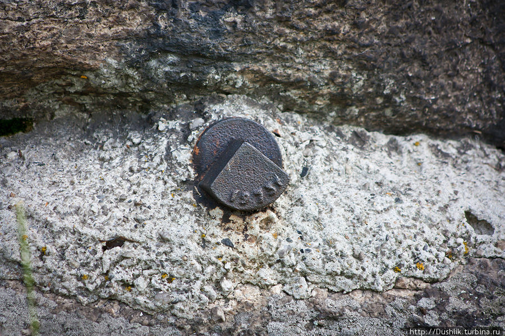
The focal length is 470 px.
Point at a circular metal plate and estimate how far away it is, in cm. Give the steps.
Pixel: (230, 134)
Endpoints: (194, 148), (272, 135)
Size in pixels = sqrt((272 - 194)**2 + (148 - 135)**2) = 79 px
Physical size ~ 7.0 cm
Distance = focal length * physical size / size in pixels = 470 * 7.0 / 79 = 41.6 cm
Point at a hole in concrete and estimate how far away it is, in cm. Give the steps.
Pixel: (479, 224)
Endpoints: (464, 214), (492, 233)
Size in pixels = sqrt((492 - 464)**2 + (233 - 214)**2) = 34 px
Physical size ~ 3.1 cm
Distance = focal length * physical size / size in pixels = 470 * 3.1 / 34 = 42.9 cm
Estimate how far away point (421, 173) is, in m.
0.462
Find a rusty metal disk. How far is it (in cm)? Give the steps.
Pixel: (239, 164)
Endpoints: (205, 130), (275, 199)
Size in pixels = sqrt((275 - 205)**2 + (199 - 130)**2) = 98 px
Physical size ~ 8.2 cm
Distance = focal length * physical size / size in pixels = 470 * 8.2 / 98 = 39.3 cm
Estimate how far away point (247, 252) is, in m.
0.386
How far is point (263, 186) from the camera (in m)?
0.388
